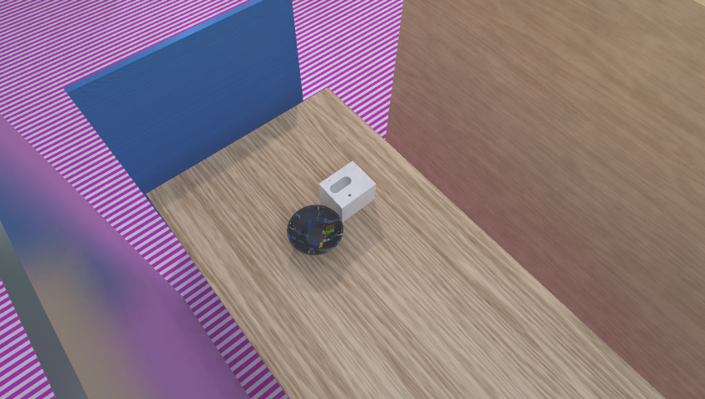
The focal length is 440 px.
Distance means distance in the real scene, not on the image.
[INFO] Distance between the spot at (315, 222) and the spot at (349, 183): 13.0 centimetres
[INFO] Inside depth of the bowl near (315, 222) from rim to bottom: 4.0 centimetres
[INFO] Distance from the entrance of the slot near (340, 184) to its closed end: 2.1 centimetres
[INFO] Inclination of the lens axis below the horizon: 60°
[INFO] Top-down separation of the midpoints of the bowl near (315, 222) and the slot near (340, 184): 12.3 centimetres
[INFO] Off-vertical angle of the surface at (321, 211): 44°
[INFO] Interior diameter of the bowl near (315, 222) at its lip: 12.6 centimetres
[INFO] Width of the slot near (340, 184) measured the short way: 2.6 centimetres
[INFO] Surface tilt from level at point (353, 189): 1°
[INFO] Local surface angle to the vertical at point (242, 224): 90°
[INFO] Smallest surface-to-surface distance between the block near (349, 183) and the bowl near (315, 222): 0.8 centimetres
